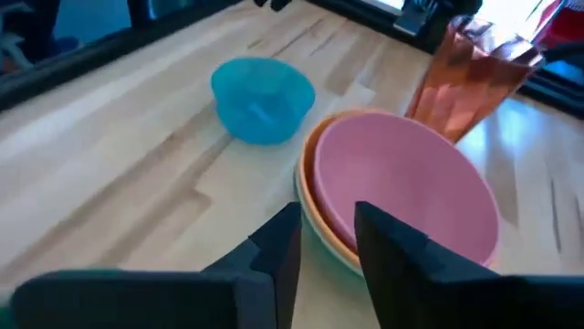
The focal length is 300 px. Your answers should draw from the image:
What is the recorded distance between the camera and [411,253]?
65 mm

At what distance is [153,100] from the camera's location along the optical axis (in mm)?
373

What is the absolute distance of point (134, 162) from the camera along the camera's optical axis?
0.298m

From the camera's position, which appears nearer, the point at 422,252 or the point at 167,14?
the point at 422,252

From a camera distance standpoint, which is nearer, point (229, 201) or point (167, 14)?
point (229, 201)

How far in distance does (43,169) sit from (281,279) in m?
0.301

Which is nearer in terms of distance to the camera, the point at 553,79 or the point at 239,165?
the point at 239,165

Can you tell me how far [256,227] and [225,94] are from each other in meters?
0.171

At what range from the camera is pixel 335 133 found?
255 millimetres

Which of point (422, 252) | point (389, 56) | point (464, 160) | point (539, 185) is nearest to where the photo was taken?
point (422, 252)

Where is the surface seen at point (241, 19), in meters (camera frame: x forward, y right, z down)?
(0.575, -0.104, -0.290)

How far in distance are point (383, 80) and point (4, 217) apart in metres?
0.505

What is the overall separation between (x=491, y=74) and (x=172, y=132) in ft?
1.093

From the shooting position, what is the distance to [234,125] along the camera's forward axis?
340 mm

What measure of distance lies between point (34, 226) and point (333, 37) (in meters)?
0.538

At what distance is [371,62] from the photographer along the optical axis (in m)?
0.541

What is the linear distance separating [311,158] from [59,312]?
0.640 ft

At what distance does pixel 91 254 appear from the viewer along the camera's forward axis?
0.746 ft

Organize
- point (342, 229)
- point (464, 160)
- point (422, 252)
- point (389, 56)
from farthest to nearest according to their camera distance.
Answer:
point (389, 56) → point (464, 160) → point (342, 229) → point (422, 252)

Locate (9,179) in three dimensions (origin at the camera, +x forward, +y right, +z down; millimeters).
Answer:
(254, -248, 10)

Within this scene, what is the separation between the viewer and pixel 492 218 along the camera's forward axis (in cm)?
22.6

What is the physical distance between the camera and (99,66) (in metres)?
0.386

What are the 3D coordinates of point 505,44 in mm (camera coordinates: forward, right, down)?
(271, 196, -115)
